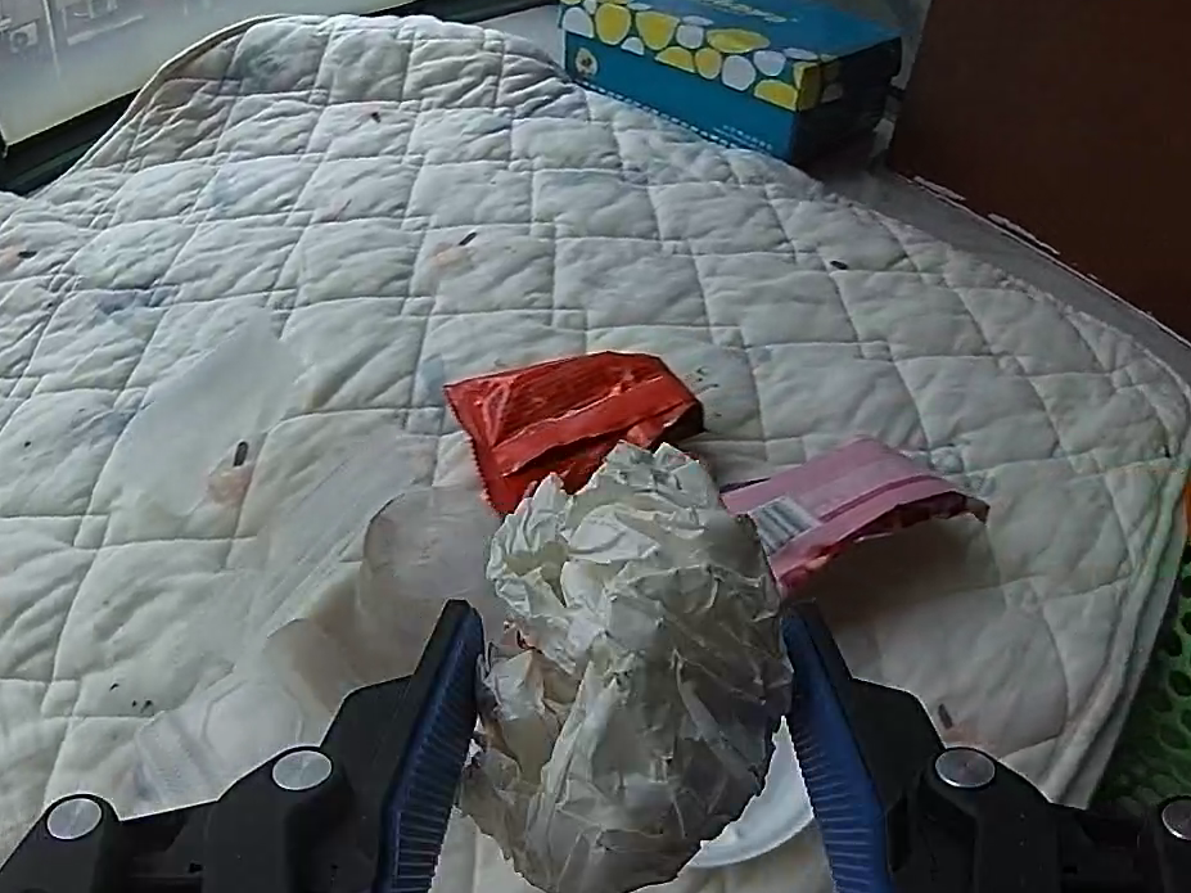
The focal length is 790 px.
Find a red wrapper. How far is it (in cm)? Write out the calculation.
Position in the image: (559, 415)
Edge pixels: (473, 450), (680, 381)
Size in pixels = √((680 − 473)² + (450 − 381)²) = 218 px
Physical size ≈ 8.5 cm
Distance = focal length × physical size / size in pixels = 790 × 8.5 / 218 = 30.8 cm
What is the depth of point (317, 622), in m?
0.237
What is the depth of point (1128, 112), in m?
0.404
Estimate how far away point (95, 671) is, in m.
0.235
